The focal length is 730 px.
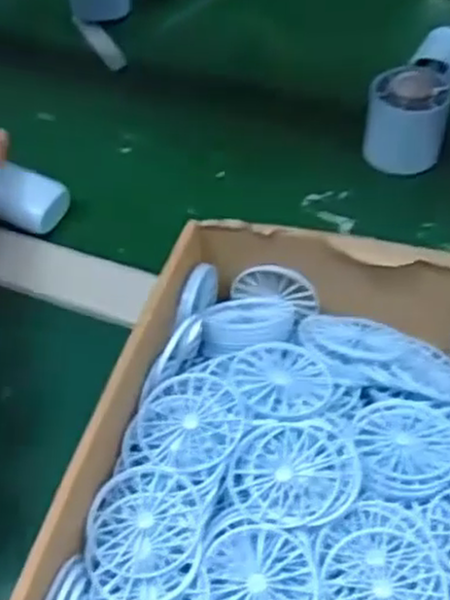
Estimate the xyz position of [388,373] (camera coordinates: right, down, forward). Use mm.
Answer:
(83, 38, 373)

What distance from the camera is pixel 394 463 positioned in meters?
0.345

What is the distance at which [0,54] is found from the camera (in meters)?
0.650

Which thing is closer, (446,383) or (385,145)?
(446,383)

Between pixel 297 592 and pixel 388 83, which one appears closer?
pixel 297 592

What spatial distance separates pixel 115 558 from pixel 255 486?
0.234 feet

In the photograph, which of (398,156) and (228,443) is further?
(398,156)

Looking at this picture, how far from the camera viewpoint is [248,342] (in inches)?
15.28

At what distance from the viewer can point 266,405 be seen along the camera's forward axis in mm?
355

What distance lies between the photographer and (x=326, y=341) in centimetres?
38.2

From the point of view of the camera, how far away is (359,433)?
362 millimetres

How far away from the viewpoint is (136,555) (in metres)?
0.309

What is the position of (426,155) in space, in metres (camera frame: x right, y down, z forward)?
(0.139, -0.099, 0.516)

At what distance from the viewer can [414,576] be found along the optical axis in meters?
0.306

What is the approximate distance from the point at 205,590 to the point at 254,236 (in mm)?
182

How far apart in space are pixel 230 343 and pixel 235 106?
0.327 metres

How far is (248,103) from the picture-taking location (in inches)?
25.86

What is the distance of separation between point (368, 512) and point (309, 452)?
0.123ft

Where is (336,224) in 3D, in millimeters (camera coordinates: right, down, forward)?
(76, -51, 502)

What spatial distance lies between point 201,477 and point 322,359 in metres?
0.094

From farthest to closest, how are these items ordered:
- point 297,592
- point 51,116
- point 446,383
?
point 51,116
point 446,383
point 297,592

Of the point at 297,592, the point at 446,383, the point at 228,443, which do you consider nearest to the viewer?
the point at 297,592

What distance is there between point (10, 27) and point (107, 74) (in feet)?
0.446
